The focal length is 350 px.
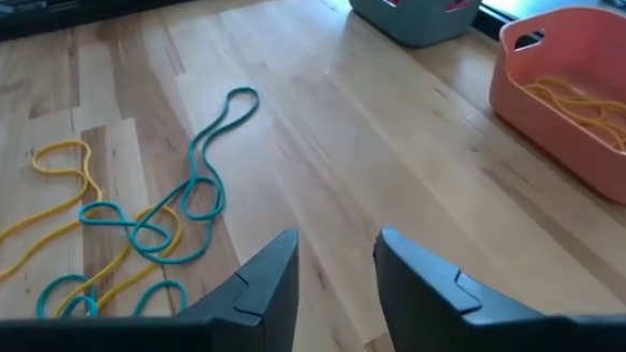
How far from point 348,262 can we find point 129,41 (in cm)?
36.2

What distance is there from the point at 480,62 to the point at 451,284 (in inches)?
13.08

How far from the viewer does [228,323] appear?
37 mm

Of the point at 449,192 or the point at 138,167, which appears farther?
the point at 138,167

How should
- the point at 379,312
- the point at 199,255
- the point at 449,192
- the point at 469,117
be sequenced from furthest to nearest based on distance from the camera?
the point at 469,117 > the point at 449,192 > the point at 199,255 > the point at 379,312

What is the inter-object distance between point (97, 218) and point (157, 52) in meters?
0.220

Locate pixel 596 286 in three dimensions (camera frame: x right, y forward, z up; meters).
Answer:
(0.155, 0.191, -0.060)

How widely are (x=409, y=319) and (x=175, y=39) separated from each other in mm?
409

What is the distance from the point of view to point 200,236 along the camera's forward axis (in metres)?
0.220

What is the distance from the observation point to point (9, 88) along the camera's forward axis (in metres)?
0.341

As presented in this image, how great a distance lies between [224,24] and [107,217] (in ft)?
0.918

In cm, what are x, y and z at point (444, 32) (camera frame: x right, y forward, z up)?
(13.1, 35.5, 14.4)

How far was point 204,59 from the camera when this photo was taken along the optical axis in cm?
36.5

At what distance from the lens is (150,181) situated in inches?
9.94

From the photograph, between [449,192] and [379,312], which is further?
[449,192]

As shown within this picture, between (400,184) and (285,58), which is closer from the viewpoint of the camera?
(400,184)

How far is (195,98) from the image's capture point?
1.049 feet

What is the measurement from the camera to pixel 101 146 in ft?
0.920

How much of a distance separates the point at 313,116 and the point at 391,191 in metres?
0.098

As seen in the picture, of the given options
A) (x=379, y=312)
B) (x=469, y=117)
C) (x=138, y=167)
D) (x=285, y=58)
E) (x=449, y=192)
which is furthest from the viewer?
(x=285, y=58)

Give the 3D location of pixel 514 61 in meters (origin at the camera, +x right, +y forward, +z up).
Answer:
(0.164, 0.289, 0.093)

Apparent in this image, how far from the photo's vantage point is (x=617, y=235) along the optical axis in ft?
0.695

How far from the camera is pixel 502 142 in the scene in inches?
10.54
